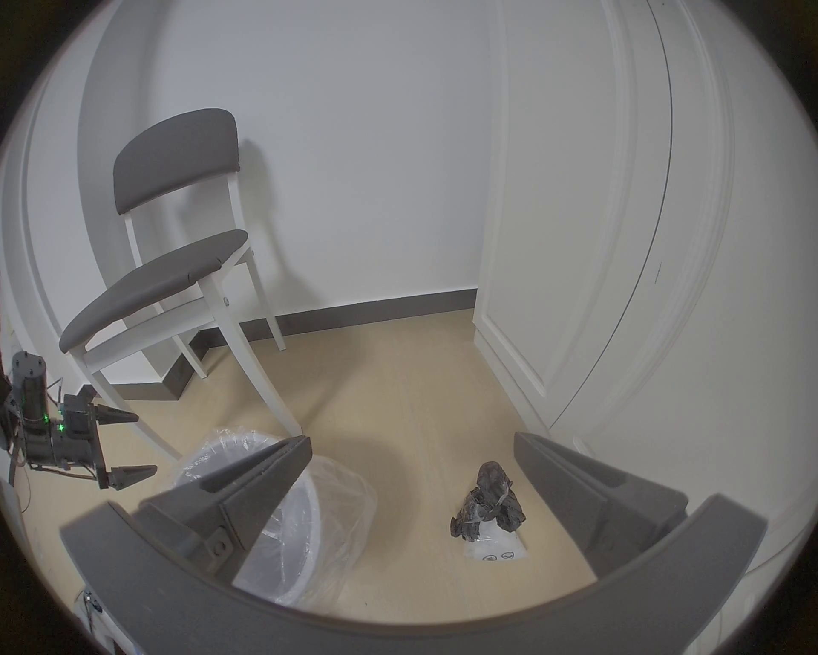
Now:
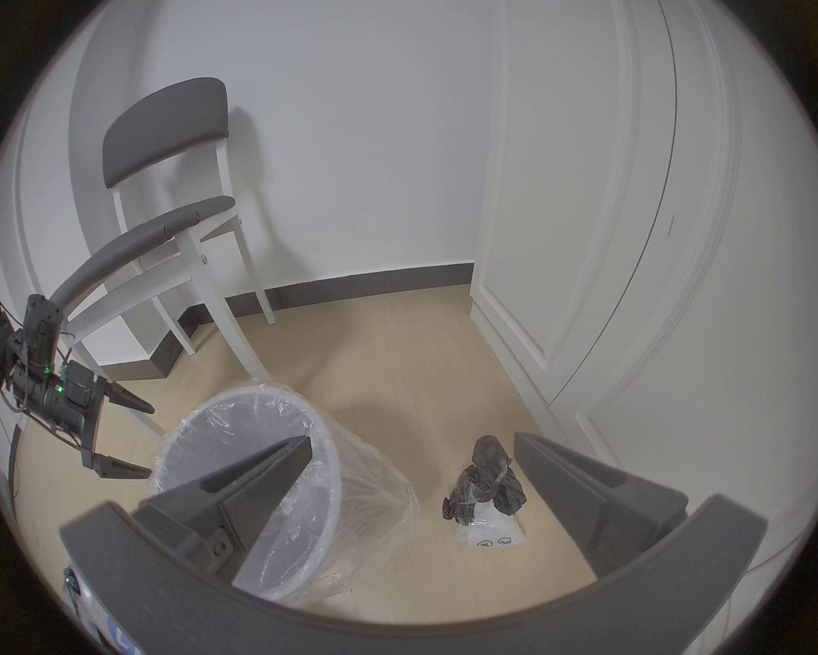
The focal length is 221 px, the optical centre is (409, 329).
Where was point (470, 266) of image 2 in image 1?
[474, 292]
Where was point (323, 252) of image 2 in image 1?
[332, 281]
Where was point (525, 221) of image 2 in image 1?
[524, 257]
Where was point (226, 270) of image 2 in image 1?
[238, 297]
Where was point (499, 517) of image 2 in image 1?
[502, 534]
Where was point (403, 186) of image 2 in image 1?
[408, 218]
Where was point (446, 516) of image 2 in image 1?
[454, 534]
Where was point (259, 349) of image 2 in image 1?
[271, 374]
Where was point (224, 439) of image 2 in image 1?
hidden
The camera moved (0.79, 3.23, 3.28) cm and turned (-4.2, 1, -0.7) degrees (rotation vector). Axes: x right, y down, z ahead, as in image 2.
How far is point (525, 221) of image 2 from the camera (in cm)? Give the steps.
Match in image 1: (524, 257)
Lens distortion: too large to triangulate
Depth ≈ 35.9 cm
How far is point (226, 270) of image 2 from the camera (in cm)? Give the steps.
Match in image 1: (238, 297)
Lens distortion: too large to triangulate
Depth ≈ 62.0 cm
